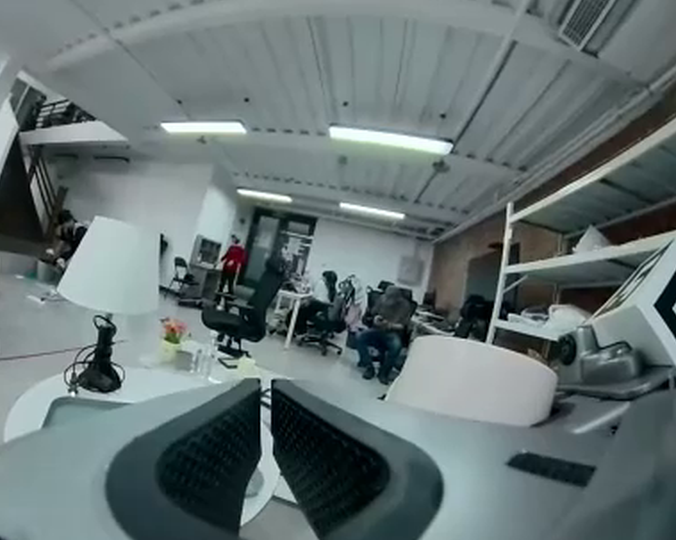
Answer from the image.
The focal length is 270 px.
Tell me the distance from the viewpoint to the spot at (357, 343).
3.58 m

Camera-to-spot at (41, 177) range?
3.47 m

So how far away from us is the spot at (65, 72) in this picture?
1.76 m

how far away is the spot at (34, 337) from the camera in this shot
1.20 m

How far would I have to move to get from the spot at (380, 155) to the spot at (34, 337) in a straight line?
4.30 m

how far away is the spot at (91, 184) from the camera in this shot
4.14 m

What is the depth value of the spot at (66, 171)?
4.03 m

does the spot at (380, 155) sit further than 2 m away from the lens
Yes or no?
yes

